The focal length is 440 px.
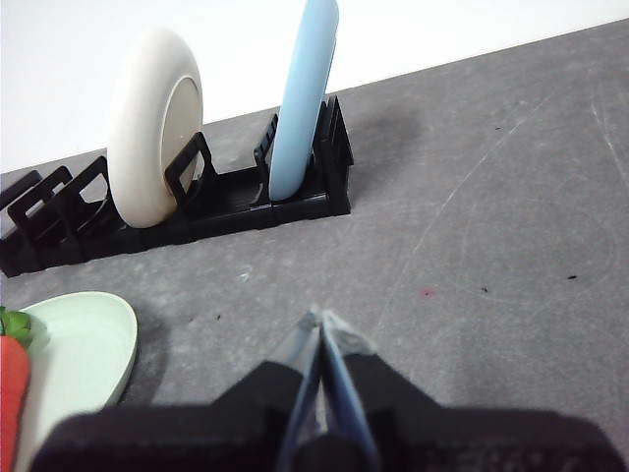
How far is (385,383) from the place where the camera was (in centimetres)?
8.7

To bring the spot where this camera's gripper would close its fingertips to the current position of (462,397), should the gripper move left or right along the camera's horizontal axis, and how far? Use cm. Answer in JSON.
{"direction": "right", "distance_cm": 7.3}

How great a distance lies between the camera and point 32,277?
1.588 feet

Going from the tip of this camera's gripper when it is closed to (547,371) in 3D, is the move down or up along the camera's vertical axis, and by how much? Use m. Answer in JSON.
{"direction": "down", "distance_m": 0.045}

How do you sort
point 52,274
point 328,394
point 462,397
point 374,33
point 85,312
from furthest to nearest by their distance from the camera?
point 374,33 > point 52,274 > point 85,312 > point 462,397 > point 328,394

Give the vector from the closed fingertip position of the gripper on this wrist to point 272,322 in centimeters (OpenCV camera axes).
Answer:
(-3.6, 3.7, 18.7)

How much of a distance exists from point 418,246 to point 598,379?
0.504 feet

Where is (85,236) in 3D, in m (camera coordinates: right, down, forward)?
(-0.256, 0.002, 0.480)

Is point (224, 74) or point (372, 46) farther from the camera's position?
point (224, 74)

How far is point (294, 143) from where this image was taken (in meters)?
0.362

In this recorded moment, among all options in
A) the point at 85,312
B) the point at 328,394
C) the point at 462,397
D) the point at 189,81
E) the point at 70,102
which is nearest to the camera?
the point at 328,394

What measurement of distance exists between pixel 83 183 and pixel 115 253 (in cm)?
9.2

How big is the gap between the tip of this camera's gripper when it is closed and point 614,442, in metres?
0.157

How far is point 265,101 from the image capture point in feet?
2.507

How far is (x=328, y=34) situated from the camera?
34.8cm

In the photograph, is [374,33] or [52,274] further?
[374,33]

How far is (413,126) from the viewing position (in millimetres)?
540

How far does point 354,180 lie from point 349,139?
11.4 cm

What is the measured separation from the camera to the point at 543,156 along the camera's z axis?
400 millimetres

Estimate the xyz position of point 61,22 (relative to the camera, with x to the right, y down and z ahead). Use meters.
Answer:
(-0.429, -0.350, 0.730)

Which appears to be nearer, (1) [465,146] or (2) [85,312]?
(2) [85,312]

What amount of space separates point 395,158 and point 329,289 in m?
0.209

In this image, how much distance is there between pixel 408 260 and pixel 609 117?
26.1 centimetres

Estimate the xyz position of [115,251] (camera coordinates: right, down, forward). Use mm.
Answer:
(-219, 18, 471)

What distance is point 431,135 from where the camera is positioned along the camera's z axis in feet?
1.655

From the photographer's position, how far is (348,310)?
0.309 meters

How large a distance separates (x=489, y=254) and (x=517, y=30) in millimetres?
503
